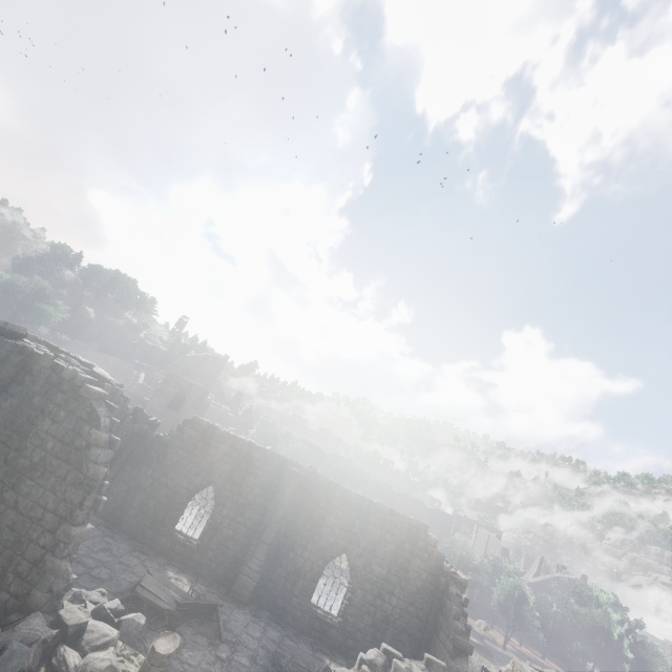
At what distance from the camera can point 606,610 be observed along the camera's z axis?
4556cm

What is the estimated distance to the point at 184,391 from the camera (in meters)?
45.4

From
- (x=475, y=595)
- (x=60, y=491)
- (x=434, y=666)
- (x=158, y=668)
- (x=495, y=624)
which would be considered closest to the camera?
(x=158, y=668)

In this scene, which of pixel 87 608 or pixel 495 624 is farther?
pixel 495 624

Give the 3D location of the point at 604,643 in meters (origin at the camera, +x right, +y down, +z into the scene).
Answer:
(35.26, 40.36, 44.16)

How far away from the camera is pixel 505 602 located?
44.9 metres

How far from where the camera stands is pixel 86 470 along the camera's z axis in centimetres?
1031

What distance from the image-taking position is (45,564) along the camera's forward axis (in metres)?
9.49

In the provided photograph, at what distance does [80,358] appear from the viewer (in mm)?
21891

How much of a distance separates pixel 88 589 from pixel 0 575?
440 centimetres

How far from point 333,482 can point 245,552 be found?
584cm

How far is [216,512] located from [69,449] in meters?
10.2

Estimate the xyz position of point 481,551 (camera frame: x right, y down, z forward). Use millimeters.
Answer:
(31893, 47321, 73688)

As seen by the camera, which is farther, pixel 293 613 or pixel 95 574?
pixel 293 613

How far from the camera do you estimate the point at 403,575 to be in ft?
57.8

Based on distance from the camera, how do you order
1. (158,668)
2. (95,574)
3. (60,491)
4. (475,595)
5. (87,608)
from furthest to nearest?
1. (475,595)
2. (95,574)
3. (87,608)
4. (60,491)
5. (158,668)

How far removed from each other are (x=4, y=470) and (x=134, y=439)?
9.61 metres

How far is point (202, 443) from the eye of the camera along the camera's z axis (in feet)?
65.0

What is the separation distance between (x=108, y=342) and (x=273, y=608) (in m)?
75.4

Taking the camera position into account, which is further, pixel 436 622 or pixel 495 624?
pixel 495 624

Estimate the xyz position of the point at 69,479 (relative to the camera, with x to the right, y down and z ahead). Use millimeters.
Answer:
(-8132, 4379, 10266)

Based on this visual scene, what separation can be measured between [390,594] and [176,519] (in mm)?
12093

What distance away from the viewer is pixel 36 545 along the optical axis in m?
9.67
